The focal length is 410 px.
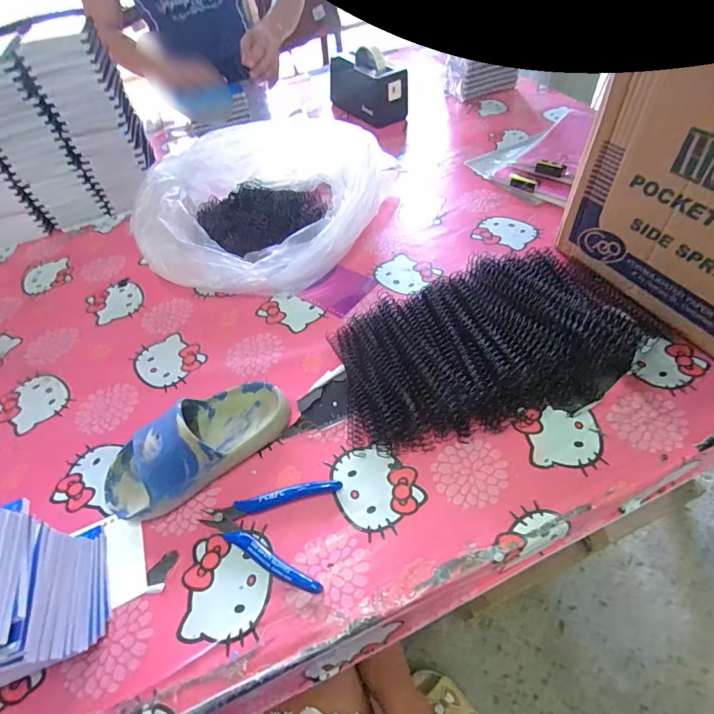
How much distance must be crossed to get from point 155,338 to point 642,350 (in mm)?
560

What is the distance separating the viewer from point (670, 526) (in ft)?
3.555

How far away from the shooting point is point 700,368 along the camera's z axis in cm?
40.9

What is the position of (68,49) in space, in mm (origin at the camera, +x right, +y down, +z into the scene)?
(-400, -426, 570)

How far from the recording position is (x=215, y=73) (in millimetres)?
1177

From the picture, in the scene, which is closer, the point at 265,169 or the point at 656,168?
the point at 656,168

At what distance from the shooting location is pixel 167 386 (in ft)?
1.544

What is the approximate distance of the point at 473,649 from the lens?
0.974 m

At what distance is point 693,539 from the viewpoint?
1055mm

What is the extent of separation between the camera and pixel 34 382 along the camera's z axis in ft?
1.612

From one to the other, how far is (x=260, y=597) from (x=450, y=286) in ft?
1.121

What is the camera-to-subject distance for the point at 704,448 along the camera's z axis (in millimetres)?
362

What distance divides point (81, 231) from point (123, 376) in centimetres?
38.8

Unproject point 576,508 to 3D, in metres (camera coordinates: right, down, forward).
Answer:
(0.180, 0.125, 0.337)

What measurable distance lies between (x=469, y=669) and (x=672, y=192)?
3.444 ft

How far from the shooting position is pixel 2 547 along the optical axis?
0.260 metres

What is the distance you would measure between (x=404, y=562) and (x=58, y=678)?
0.269 m

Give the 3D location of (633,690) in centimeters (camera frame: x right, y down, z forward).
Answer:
(60.0, 72.5, 89.3)

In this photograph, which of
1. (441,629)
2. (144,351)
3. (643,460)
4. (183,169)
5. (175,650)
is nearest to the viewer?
(175,650)

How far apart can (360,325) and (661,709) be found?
3.589 feet

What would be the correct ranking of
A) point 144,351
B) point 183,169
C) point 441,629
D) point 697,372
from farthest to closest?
point 441,629, point 183,169, point 144,351, point 697,372

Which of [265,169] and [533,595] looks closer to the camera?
[265,169]

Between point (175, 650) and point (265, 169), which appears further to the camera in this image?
point (265, 169)
